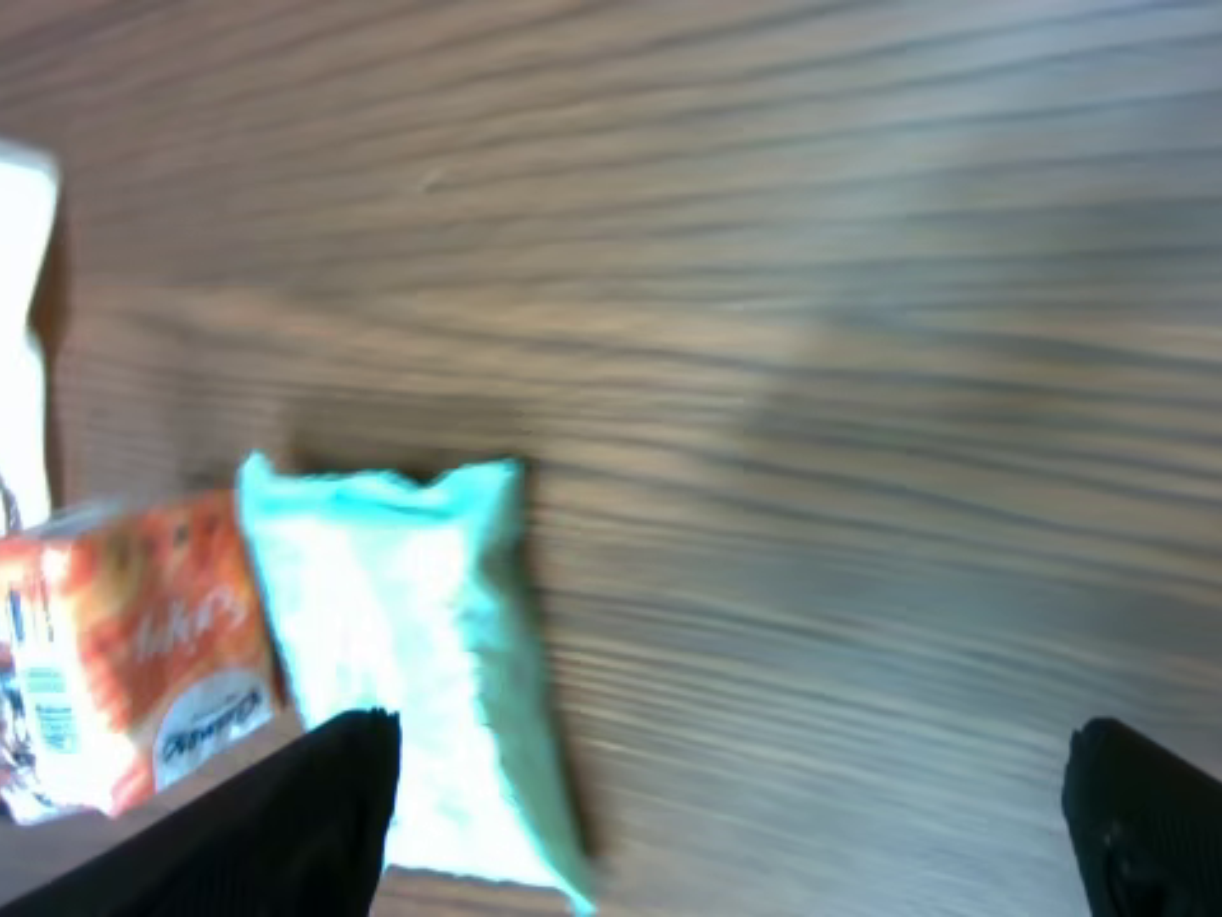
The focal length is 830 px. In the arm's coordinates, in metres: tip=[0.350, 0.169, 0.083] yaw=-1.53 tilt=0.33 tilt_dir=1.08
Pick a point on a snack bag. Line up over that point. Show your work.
Snack bag: at (128, 607)
Going straight down, the gripper lands at: (858, 514)
Error right in the picture ~ -0.176 m
Error up in the picture ~ -0.033 m
Picture right, in the arm's axes = (cos(yaw), sin(yaw)) = (cos(-1.53), sin(-1.53)) = (0.041, -0.999)
Picture up, in the arm's axes = (-sin(yaw), cos(yaw)) = (0.999, 0.041)
Move = error right * picture right + error up * picture up = -0.176 * (0.041, -0.999) + (-0.033) * (0.999, 0.041) = (-0.040, 0.174) m
Target = tip + move = (0.350, 0.169) + (-0.040, 0.174) = (0.310, 0.343) m
Distance to move = sqrt((-0.040)**2 + 0.174**2) = 0.179 m
Lined up already (within 0.02 m)? 0.179 >= 0.02, so no
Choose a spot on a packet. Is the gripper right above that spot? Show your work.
Packet: at (390, 571)
Going straight down, the gripper lands at: (858, 514)
Error right in the picture ~ -0.102 m
Error up in the picture ~ -0.016 m
Picture right, in the arm's axes = (cos(yaw), sin(yaw)) = (cos(-1.53), sin(-1.53)) = (0.041, -0.999)
Picture up, in the arm's axes = (-sin(yaw), cos(yaw)) = (0.999, 0.041)
Move = error right * picture right + error up * picture up = -0.102 * (0.041, -0.999) + (-0.016) * (0.999, 0.041) = (-0.020, 0.101) m
Target = tip + move = (0.350, 0.169) + (-0.020, 0.101) = (0.330, 0.270) m
Distance to move = sqrt((-0.020)**2 + 0.101**2) = 0.103 m
Lined up (within 0.02 m)? 0.103 >= 0.02, so no
